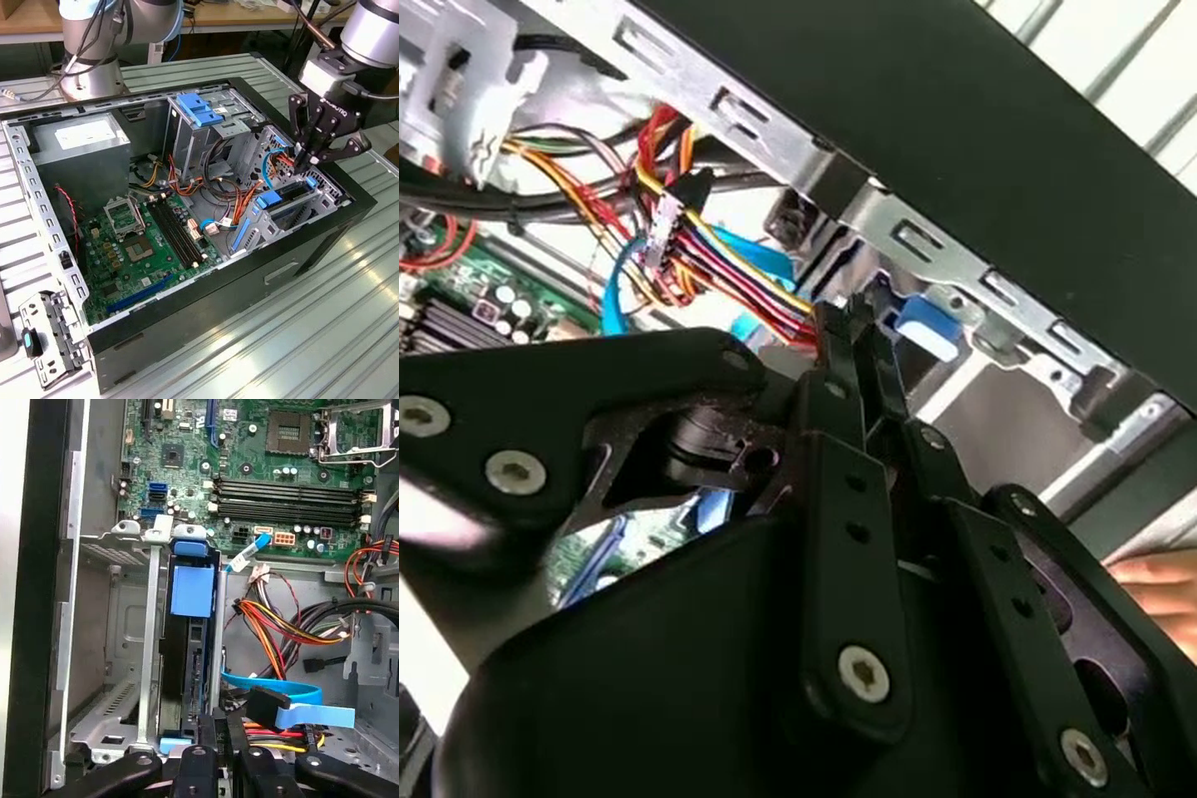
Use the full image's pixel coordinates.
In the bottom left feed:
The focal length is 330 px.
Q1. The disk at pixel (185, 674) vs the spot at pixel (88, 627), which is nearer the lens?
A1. Going with the disk at pixel (185, 674).

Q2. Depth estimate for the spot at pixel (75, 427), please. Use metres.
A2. Its depth is about 0.164 metres.

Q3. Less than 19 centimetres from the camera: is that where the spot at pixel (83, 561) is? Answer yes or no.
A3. no

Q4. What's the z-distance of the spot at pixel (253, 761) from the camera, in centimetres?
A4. Estimated at 10.3 centimetres.

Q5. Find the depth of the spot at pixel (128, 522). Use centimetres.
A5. Estimated at 17.3 centimetres.

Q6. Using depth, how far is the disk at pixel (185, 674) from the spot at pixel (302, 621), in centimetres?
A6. Somewhere around 13.9 centimetres.

